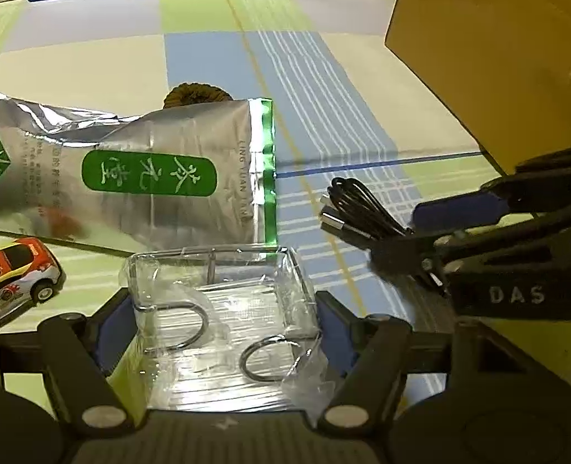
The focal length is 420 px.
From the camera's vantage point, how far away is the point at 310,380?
0.520 ft

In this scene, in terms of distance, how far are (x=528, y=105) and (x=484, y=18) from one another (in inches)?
2.86

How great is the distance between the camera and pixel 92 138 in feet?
0.554

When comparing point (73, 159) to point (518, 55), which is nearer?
point (73, 159)

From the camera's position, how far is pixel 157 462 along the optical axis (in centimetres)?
5.1

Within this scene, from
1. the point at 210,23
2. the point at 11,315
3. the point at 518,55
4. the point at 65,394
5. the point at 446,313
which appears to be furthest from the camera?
the point at 210,23

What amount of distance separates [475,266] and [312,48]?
0.271 metres

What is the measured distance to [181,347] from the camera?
158 millimetres

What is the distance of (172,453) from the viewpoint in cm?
5.4

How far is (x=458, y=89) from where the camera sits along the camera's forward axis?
0.306 meters

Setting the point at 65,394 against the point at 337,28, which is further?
the point at 337,28

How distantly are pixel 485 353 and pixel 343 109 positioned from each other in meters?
0.236

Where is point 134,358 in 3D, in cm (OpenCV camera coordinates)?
(-5.9, 5.2, 15.5)

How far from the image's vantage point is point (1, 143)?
0.161 metres

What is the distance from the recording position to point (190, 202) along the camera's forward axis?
0.185 meters

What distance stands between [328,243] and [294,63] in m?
0.174

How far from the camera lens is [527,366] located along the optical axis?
7.6 cm

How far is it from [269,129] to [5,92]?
0.200 meters

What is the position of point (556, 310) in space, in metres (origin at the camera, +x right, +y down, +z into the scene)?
(0.086, 0.026, 0.108)

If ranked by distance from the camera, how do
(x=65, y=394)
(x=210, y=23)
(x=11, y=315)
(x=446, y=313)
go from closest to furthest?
(x=65, y=394) < (x=11, y=315) < (x=446, y=313) < (x=210, y=23)

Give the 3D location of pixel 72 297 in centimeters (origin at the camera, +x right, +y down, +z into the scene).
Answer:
(-9.6, 3.2, 17.0)

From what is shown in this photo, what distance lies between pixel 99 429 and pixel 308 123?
246mm

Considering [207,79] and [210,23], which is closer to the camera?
[207,79]
